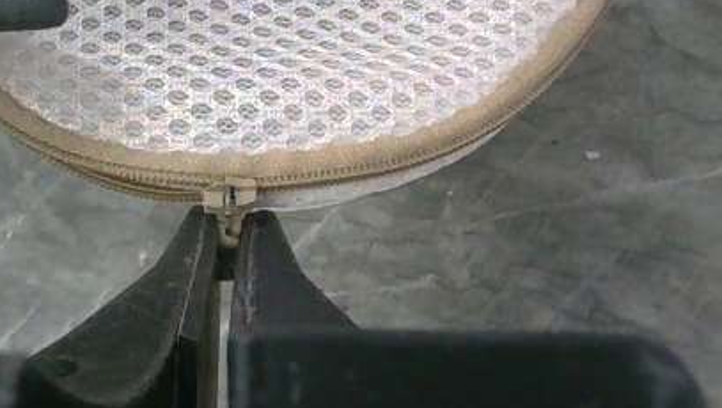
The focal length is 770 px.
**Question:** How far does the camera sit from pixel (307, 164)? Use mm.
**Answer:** 133

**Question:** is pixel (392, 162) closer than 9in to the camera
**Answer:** Yes.

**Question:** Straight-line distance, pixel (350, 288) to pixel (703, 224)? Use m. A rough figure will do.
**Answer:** 0.11

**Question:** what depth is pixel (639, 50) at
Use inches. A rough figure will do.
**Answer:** 11

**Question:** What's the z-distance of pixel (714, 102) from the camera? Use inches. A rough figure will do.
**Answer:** 10

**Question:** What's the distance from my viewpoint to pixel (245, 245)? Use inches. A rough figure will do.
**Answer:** 5

